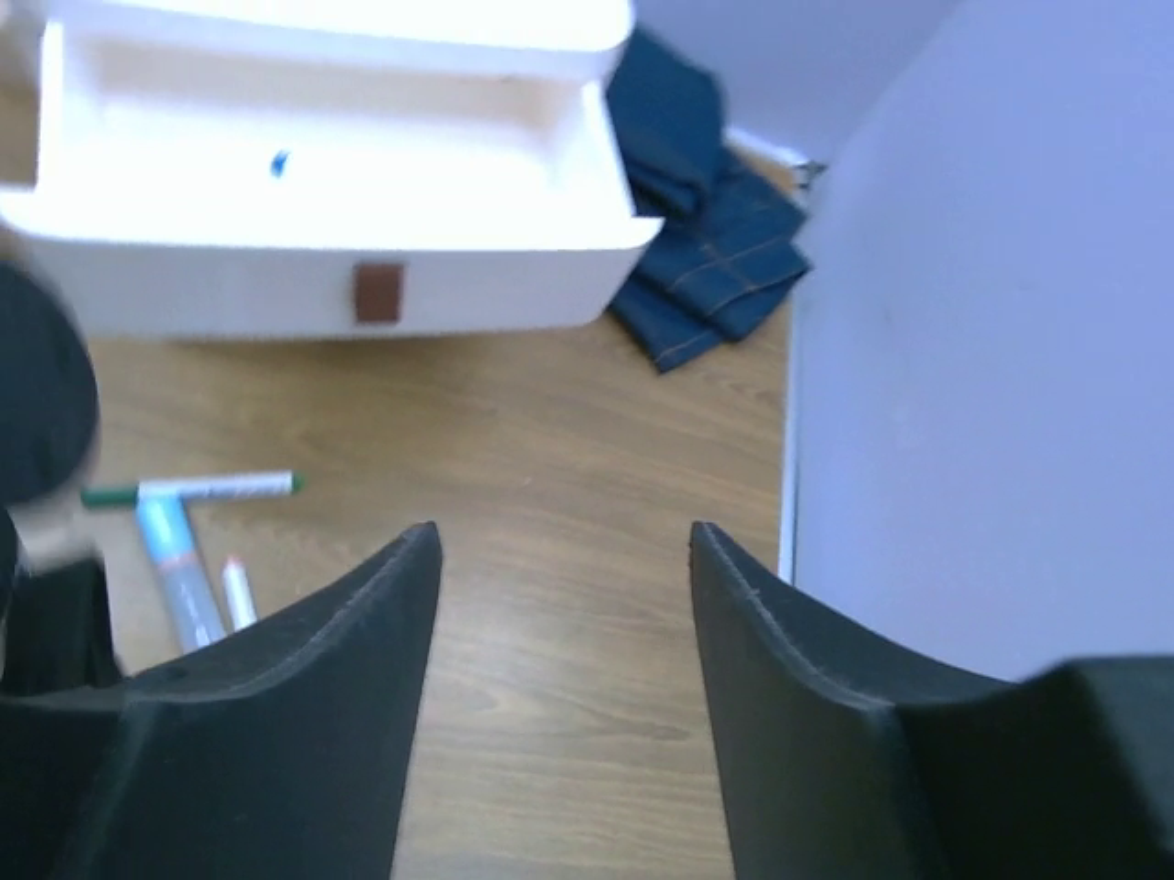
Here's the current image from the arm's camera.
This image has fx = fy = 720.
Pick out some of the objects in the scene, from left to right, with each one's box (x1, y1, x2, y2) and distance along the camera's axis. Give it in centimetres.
1. white drawer: [0, 22, 660, 337]; 34.8 cm
2. green and white marker: [81, 471, 305, 510]; 44.9 cm
3. light blue glue stick: [136, 495, 226, 653]; 41.6 cm
4. white pen: [222, 556, 257, 631]; 42.9 cm
5. dark blue cloth: [607, 28, 723, 216]; 65.1 cm
6. dark blue cloth: [635, 150, 809, 341]; 64.1 cm

